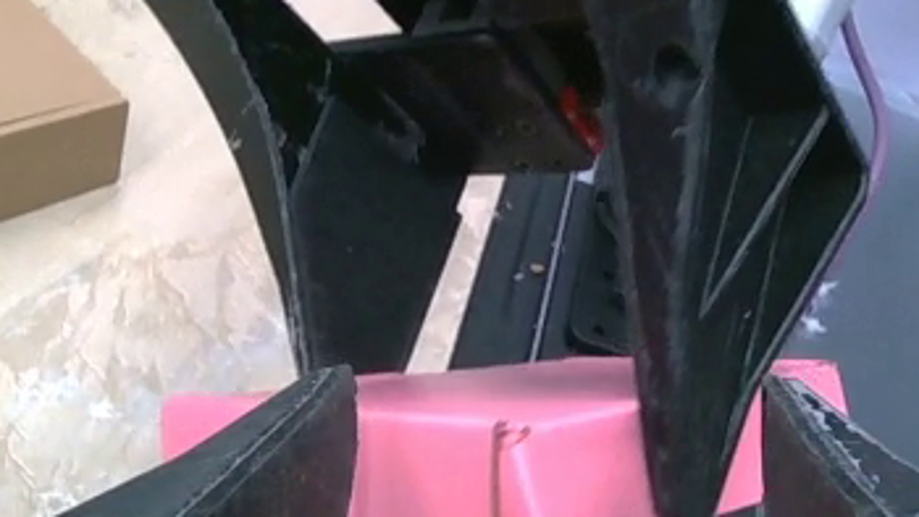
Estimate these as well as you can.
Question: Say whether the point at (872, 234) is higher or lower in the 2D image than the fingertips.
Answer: Higher.

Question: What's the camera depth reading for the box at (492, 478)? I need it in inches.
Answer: 5.6 inches.

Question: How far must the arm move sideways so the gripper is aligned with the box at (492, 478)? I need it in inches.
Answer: 0.3 inches left.

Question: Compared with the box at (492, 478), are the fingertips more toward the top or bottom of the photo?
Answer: Top.

